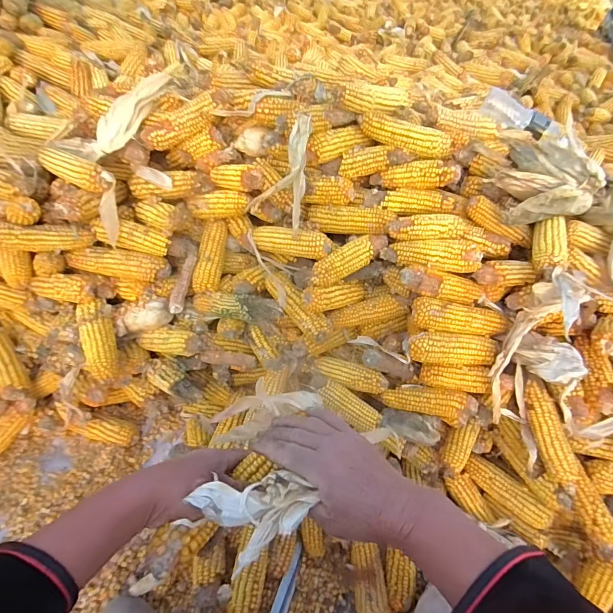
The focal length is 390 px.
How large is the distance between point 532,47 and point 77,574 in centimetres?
252.6

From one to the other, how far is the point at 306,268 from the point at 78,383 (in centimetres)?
53.0

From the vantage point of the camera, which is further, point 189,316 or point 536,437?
point 189,316

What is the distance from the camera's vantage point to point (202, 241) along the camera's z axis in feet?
2.572

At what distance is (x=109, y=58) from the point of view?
1181 millimetres

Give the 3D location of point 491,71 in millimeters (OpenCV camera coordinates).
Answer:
(701, -880, 1395)

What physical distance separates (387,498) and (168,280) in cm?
63.7

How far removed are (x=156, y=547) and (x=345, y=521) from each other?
0.540 feet

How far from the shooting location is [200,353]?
2.567 feet

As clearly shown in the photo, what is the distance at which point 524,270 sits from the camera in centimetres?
65.3

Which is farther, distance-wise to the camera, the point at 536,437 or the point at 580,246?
the point at 580,246

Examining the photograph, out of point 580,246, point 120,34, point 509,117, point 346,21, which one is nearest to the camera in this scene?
point 580,246

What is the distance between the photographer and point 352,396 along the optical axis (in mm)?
705

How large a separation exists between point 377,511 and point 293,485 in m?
0.071

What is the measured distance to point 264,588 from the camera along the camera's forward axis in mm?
657

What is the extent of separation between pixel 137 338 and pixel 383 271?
20.84 inches

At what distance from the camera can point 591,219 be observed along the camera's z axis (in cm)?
71.5

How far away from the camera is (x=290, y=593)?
66.6 centimetres

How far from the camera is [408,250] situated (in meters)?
0.679

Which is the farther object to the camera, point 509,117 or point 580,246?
point 509,117

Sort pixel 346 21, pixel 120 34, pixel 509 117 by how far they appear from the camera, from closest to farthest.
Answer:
pixel 509 117 → pixel 120 34 → pixel 346 21

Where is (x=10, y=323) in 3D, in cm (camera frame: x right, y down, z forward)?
(-61.7, 3.5, 87.3)

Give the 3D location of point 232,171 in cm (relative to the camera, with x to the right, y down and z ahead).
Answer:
(-13.3, -25.1, 73.5)
